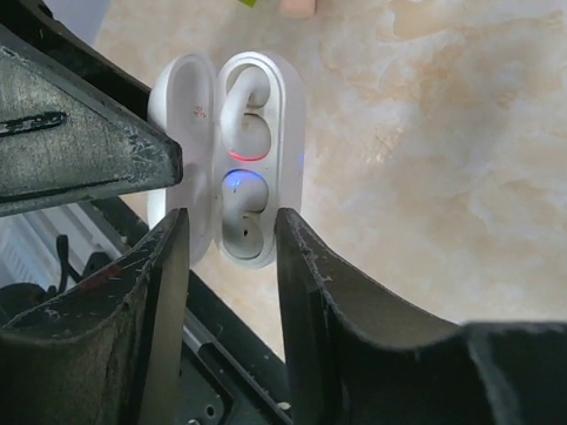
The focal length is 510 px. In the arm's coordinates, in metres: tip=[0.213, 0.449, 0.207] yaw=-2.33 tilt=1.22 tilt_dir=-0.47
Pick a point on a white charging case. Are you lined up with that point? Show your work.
White charging case: pixel (189, 92)
Going straight down, the gripper lands at: (239, 219)
Offset right in the picture ≈ -0.003 m
Offset up in the picture ≈ 0.035 m
Picture right, in the arm's axes = (cos(yaw), sin(yaw)) = (cos(-2.33), sin(-2.33)) = (-0.688, -0.725)
Picture up, in the arm's axes = (-sin(yaw), cos(yaw)) = (0.725, -0.688)
Move = offset right * picture right + offset up * picture up = -0.003 * (-0.688, -0.725) + 0.035 * (0.725, -0.688) = (0.027, -0.022) m
Target = tip + move = (0.213, 0.449) + (0.027, -0.022) = (0.240, 0.427) m
Distance to move = sqrt(0.027^2 + (-0.022)^2) = 0.035 m
Lined up (within 0.02 m)? 0.035 >= 0.02, so no
